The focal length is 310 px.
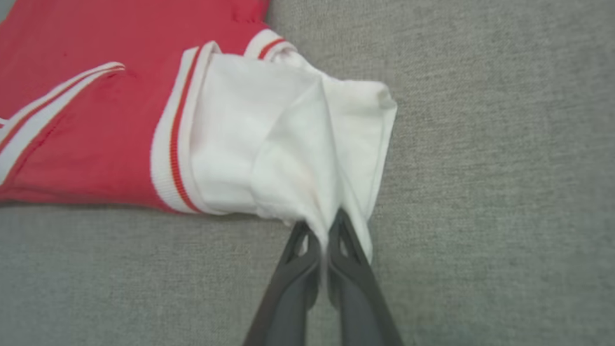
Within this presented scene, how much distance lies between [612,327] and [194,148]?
0.475 ft

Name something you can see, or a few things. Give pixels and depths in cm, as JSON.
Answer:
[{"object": "collar", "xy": [0, 144], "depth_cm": 15.8}, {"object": "garment", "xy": [83, 35], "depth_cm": 21.5}]

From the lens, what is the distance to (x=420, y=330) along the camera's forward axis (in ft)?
0.33

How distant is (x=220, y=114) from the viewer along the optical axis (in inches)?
4.71

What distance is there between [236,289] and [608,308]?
12.5 cm

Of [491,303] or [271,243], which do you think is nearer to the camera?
[491,303]

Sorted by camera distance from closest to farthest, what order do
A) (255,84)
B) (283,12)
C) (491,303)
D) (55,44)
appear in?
(491,303) → (255,84) → (283,12) → (55,44)

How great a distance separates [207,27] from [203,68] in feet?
0.16

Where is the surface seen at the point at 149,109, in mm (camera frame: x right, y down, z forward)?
(-66, -26, 131)

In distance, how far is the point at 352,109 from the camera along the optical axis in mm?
117

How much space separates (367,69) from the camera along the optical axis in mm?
136

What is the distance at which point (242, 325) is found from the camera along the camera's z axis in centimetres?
12.5

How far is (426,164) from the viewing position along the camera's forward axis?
0.12 m

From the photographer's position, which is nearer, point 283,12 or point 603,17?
point 603,17

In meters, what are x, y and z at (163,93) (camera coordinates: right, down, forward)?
(-0.060, -0.033, 0.132)

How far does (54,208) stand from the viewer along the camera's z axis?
7.35 inches

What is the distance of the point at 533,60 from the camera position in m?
0.11
